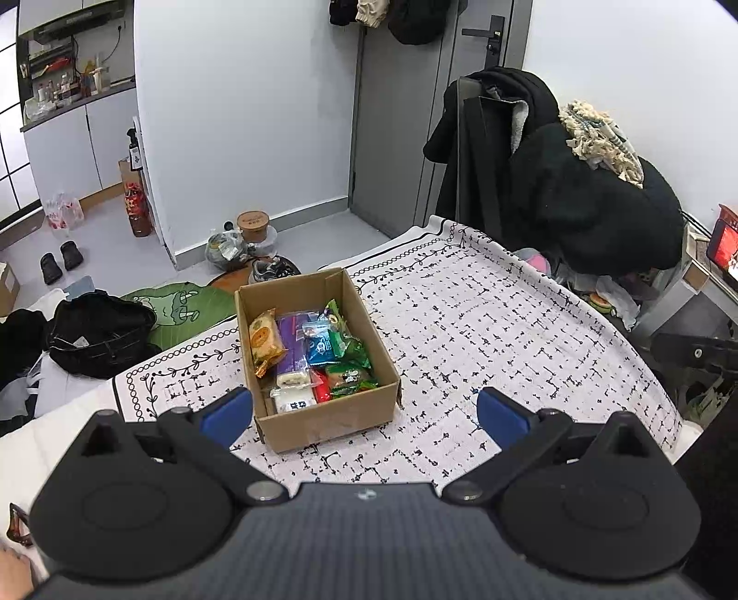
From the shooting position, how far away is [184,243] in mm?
1308

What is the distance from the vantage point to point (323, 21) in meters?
1.032

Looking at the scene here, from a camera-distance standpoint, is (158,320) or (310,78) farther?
(310,78)

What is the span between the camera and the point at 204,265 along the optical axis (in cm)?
133.5

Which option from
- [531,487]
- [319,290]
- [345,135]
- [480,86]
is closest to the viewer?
[531,487]

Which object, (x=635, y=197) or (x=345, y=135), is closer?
(x=635, y=197)

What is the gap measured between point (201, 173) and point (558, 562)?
1456 mm

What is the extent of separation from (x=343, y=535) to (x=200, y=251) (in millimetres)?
1489

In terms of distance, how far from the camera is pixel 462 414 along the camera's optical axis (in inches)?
16.65

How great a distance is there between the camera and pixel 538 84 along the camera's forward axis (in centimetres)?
62.3

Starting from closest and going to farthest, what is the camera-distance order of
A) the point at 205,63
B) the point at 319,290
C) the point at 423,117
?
the point at 319,290, the point at 205,63, the point at 423,117

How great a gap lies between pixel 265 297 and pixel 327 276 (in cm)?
9.1

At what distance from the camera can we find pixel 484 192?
2.004 feet

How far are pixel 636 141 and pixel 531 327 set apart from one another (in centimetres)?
66.1

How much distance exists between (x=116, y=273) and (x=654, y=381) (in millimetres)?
1864

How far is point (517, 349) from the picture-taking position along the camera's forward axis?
49.7cm

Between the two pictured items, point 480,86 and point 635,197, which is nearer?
point 635,197

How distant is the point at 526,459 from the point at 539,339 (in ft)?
1.640

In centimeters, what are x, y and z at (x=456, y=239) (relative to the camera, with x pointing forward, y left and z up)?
(71.0, -19.3, 14.7)

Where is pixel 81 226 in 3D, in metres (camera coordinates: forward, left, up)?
(1.555, 1.779, 0.512)

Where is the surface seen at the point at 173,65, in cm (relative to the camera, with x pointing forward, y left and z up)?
(83.6, 67.5, 84.9)

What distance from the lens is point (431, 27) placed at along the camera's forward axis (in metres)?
0.867

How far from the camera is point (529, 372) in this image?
0.473 meters
